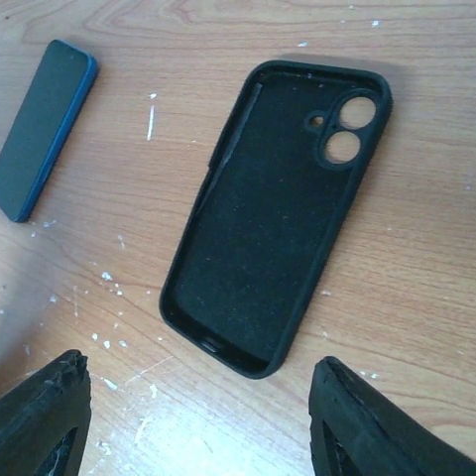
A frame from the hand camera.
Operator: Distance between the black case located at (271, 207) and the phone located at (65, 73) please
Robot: approx 8.2 in
